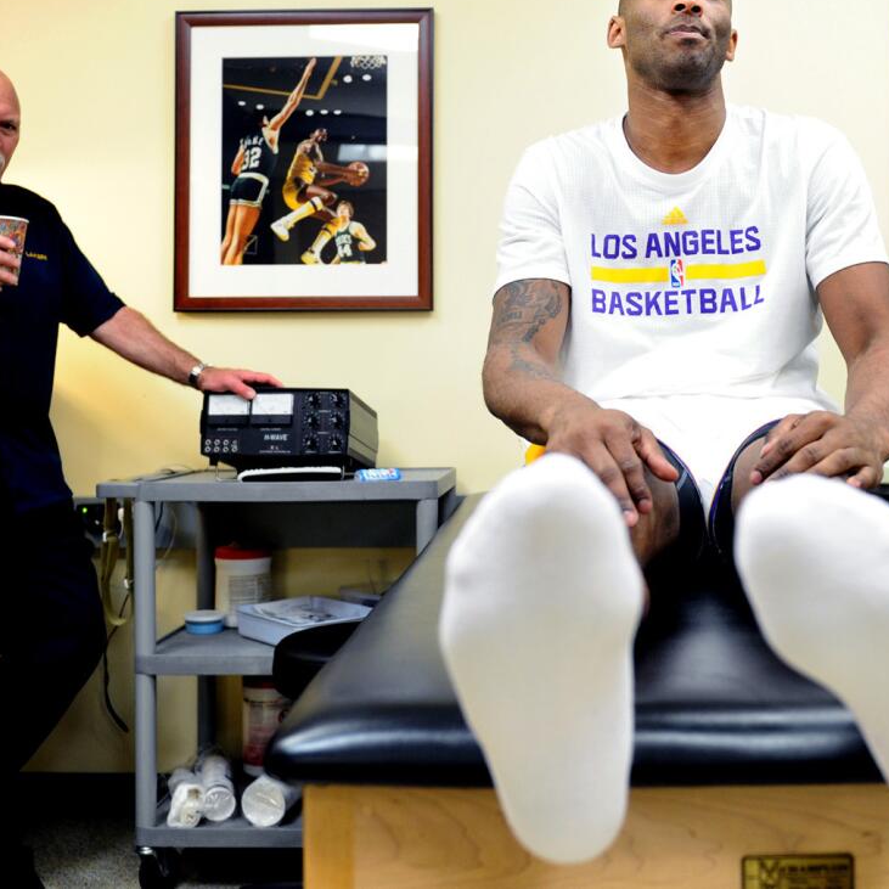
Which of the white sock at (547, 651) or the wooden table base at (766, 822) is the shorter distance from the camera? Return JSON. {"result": "white sock"}
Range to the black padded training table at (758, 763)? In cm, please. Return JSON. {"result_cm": 105.0}
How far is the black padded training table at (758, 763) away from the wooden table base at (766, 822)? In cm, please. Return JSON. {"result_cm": 7.9}
